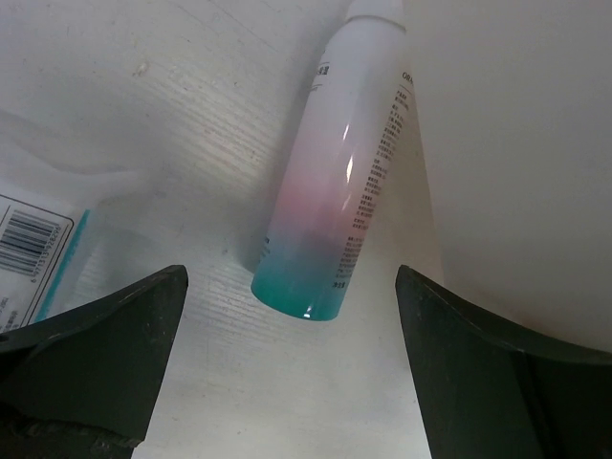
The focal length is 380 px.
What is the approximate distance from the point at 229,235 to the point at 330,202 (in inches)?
2.32

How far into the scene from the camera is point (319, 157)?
0.157 meters

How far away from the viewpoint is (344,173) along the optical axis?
0.155 m

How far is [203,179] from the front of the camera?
17.6 cm

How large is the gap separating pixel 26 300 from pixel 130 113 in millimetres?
84

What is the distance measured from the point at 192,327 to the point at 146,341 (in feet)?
0.259

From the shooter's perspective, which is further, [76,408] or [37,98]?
[37,98]

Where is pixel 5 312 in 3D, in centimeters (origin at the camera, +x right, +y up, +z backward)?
(-9.9, -2.5, -12.2)

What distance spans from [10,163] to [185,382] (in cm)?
12.9

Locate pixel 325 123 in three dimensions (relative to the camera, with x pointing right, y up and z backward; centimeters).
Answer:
(0.8, 4.6, -15.6)

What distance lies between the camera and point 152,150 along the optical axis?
165mm

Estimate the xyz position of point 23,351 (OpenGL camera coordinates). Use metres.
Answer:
(-0.052, -0.021, -0.068)

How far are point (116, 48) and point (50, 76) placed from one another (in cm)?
2.8

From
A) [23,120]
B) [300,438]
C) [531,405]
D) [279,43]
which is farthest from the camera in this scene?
[300,438]

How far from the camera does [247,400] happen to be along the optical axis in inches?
8.40

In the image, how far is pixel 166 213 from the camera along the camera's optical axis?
174mm

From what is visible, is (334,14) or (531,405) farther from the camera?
(334,14)

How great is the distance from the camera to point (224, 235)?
186 mm

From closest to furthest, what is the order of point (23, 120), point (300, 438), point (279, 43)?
point (23, 120), point (279, 43), point (300, 438)

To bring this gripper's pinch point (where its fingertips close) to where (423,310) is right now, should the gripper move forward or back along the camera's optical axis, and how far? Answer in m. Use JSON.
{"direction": "back", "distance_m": 0.031}

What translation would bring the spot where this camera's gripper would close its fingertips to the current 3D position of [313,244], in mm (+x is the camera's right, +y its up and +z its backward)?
(9, 13, -9)

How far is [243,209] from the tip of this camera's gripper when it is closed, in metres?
0.053

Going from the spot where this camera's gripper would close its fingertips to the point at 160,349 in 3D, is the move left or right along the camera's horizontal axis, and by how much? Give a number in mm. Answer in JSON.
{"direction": "left", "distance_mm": 43}

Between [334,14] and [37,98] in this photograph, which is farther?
[334,14]

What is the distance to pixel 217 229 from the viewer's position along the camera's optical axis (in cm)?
18.4

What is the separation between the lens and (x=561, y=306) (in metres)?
0.091

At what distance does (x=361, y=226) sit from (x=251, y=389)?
118 millimetres
